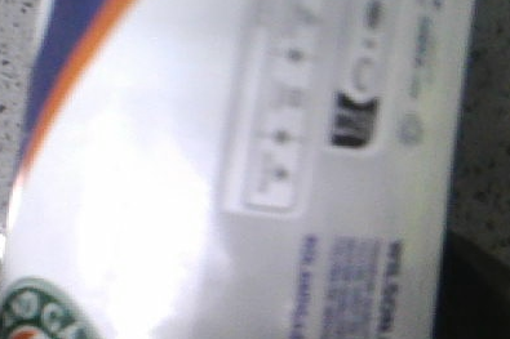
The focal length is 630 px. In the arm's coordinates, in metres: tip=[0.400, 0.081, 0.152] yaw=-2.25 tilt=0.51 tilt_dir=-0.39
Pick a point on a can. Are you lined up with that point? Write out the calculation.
Can: pixel (249, 142)
Where the gripper would land: (221, 289)
Gap right in the image ≈ 0.011 m
Gap up in the image ≈ 0.023 m
Image right, in the arm's axes = (cos(yaw), sin(yaw)) = (cos(-2.25), sin(-2.25)) = (-0.628, -0.778)
Image up, in the arm's axes = (-sin(yaw), cos(yaw)) = (0.778, -0.628)
Move = gap right * image right + gap up * image up = 0.011 * (-0.628, -0.778) + 0.023 * (0.778, -0.628) = (0.011, -0.023) m
Goal = tip + move = (0.400, 0.081) + (0.011, -0.023) = (0.411, 0.058) m
Length of the move = sqrt(0.011^2 + (-0.023)^2) = 0.025 m
Lined up (within 0.02 m)? 0.025 >= 0.02, so no
